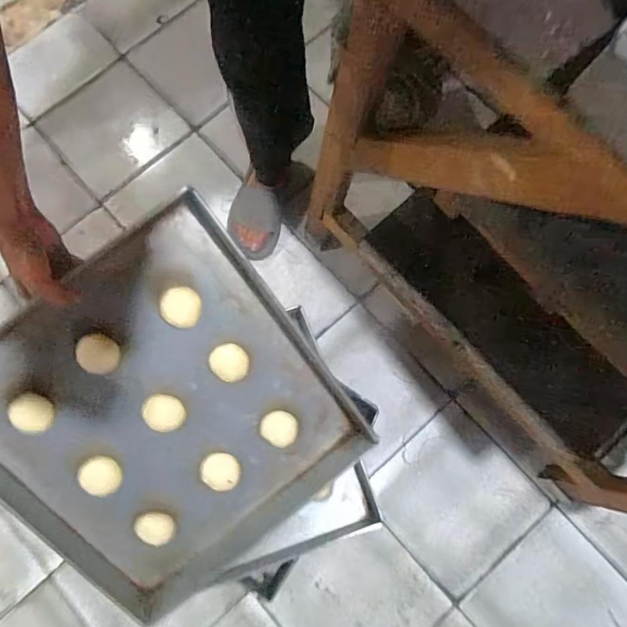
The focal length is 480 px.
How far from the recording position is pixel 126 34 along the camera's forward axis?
1239 millimetres

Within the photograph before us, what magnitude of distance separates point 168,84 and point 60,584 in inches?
46.95

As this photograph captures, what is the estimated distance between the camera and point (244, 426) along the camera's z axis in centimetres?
70.5

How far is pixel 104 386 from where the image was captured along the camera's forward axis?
651 mm

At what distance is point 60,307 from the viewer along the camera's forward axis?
1.869 ft

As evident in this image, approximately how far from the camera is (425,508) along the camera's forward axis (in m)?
1.036

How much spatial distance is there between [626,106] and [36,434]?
0.709 metres

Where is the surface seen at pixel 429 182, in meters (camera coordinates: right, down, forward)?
(0.149, -0.174, 0.676)

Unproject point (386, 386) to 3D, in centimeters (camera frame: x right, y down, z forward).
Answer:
(15.6, 16.6, 109.9)

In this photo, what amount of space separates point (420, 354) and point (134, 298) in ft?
2.323

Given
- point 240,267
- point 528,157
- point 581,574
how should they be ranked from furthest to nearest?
1. point 581,574
2. point 240,267
3. point 528,157

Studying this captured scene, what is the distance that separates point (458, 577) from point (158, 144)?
1.207 m

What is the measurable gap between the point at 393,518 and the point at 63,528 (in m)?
0.663

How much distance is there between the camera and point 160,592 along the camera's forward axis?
679mm

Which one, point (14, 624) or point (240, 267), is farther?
point (14, 624)

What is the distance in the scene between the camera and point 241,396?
2.278 feet

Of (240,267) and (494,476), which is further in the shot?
(494,476)

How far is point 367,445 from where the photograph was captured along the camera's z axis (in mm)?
742

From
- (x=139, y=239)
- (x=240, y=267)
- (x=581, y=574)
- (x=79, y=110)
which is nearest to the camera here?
(x=139, y=239)

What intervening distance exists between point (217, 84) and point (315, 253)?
0.490m

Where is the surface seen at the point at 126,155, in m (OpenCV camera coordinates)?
(-0.485, -0.404, 1.193)

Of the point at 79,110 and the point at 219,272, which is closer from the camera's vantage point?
the point at 219,272

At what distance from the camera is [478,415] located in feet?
3.631
